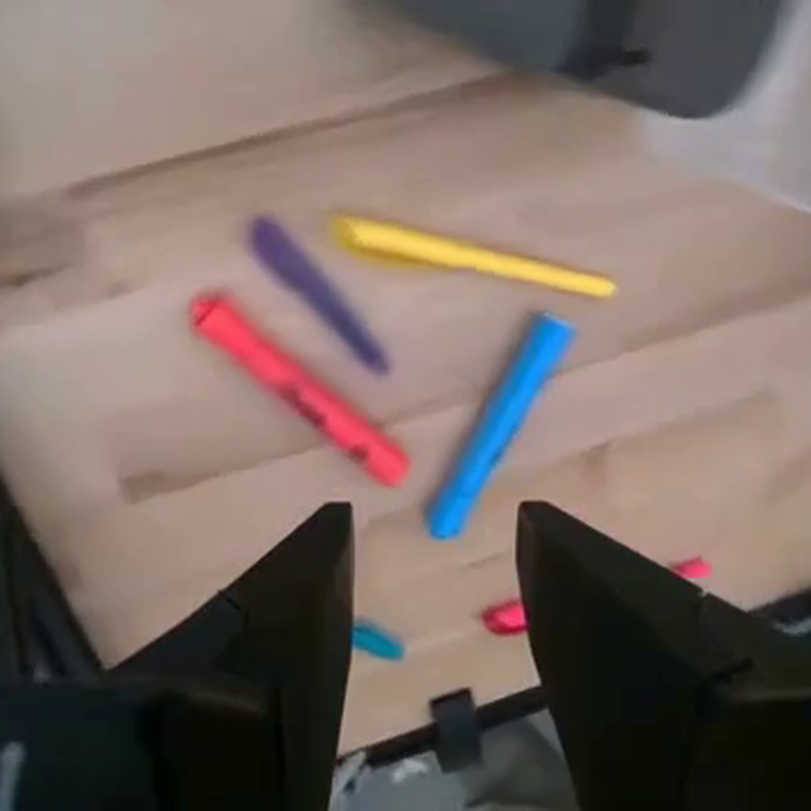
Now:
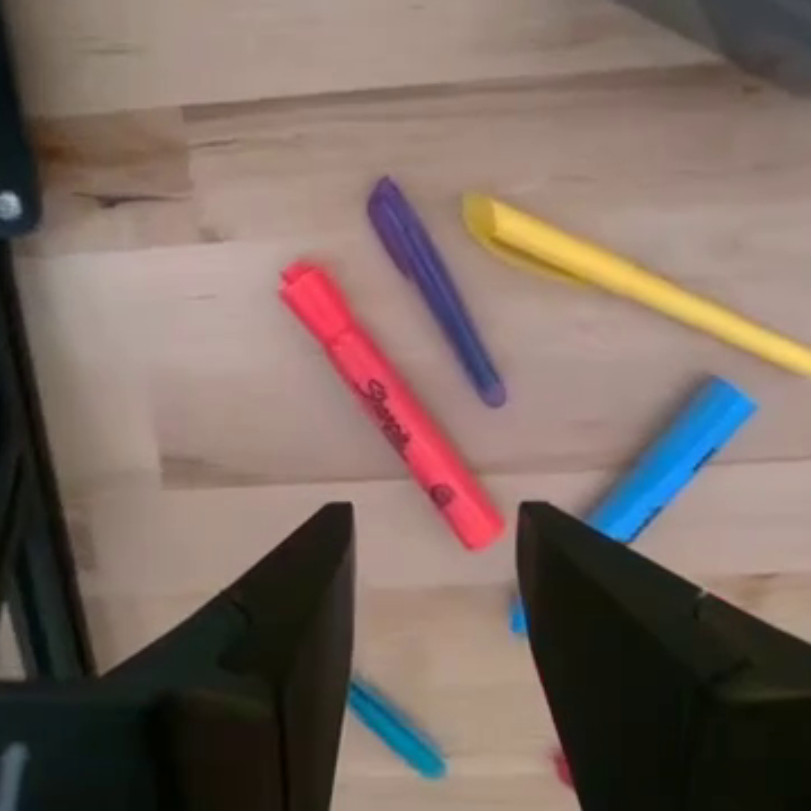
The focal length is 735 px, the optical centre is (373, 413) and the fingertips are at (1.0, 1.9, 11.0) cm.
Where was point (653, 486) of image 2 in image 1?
[512, 404]
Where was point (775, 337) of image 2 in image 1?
[578, 274]
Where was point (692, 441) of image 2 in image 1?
[534, 366]
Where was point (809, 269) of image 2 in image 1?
[593, 219]
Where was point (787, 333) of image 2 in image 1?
[585, 268]
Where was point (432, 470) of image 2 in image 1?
[348, 437]
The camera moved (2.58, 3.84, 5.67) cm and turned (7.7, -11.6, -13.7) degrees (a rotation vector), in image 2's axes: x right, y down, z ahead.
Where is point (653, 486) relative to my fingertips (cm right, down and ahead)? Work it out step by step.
In image 1: (512, 404)
Lens distortion: small
Without the rotation = (512, 404) rotated by (-7.7, 11.6, 13.7) degrees = (661, 560)
Parallax in y = 560 - 486 = 74 px
Pixels from centre = 560 - 413 = 147 px
Depth = (focal length · move down - pixels from centre · move ahead) / parallax = (735 · 3.84 - 147 · 5.67) / 74 = (2822.4 - 833.49) / 74 = 1988.91 / 74 = 26.9 cm
Right of the camera = (x - centre x) · depth / focal length = (653 - 373) · 26.9 / 735 = 10.2 cm
Down from the camera = (y - centre y) · depth / focal length = (486 - 413) · 26.9 / 735 = 2.7 cm
Offset = (right, down, depth) - fingertips = (10.2, 2.7, 26.9) - (1.0, 1.9, 11.0) = (9.2, 0.8, 15.9) cm
Between the fingers? no
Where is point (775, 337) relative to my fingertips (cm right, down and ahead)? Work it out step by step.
In image 1: (578, 274)
Lens distortion: small
Without the rotation = (578, 274) rotated by (-7.7, 11.6, 13.7) degrees = (764, 441)
Parallax in y = 441 - 337 = 104 px
Pixels from centre = 441 - 413 = 28 px
Depth = (focal length · move down - pixels from centre · move ahead) / parallax = (735 · 3.84 - 28 · 5.67) / 104 = (2822.4 - 158.76) / 104 = 2663.64 / 104 = 25.6 cm
Right of the camera = (x - centre x) · depth / focal length = (775 - 373) · 25.6 / 735 = 14.0 cm
Down from the camera = (y - centre y) · depth / focal length = (337 - 413) · 25.6 / 735 = -2.6 cm
Offset = (right, down, depth) - fingertips = (14.0, -2.6, 25.6) - (1.0, 1.9, 11.0) = (13.0, -4.5, 14.6) cm
Between the fingers? no
